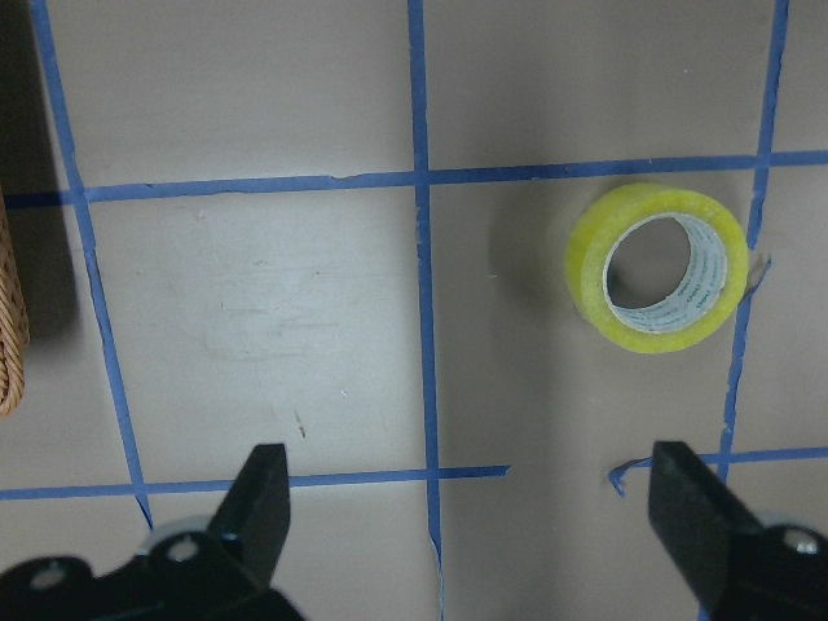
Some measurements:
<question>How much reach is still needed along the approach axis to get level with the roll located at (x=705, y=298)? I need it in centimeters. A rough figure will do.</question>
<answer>27 cm</answer>
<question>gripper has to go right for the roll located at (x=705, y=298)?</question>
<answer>yes</answer>
